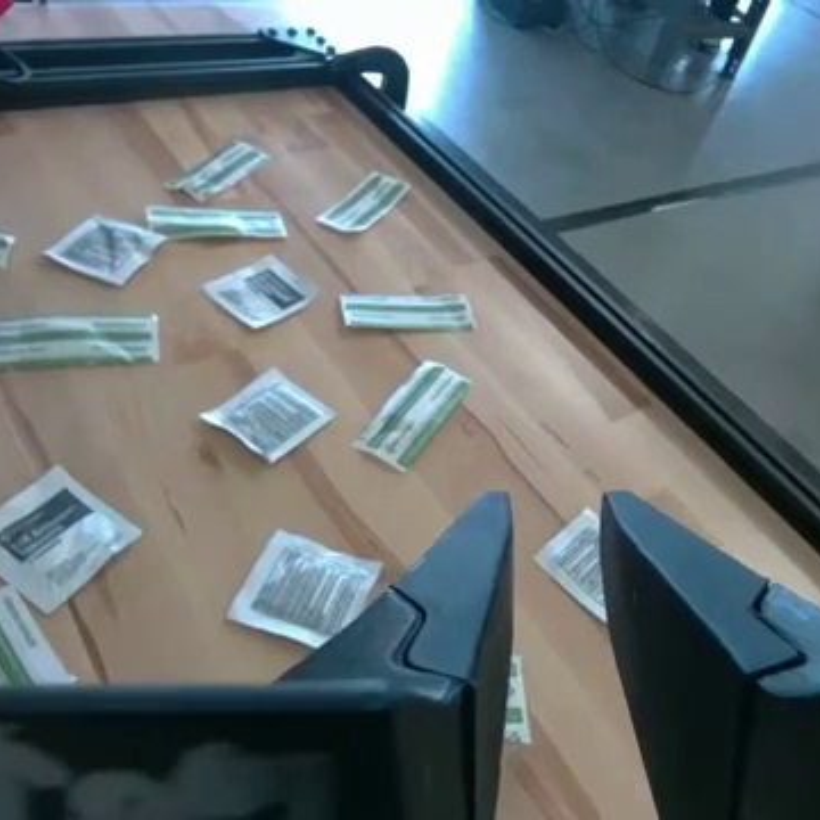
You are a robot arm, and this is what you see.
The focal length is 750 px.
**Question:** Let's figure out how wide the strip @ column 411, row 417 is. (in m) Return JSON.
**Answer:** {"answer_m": 0.037}

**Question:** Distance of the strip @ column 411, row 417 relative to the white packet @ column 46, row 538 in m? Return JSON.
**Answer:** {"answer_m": 0.192}

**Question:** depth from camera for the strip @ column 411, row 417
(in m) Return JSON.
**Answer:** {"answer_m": 0.438}

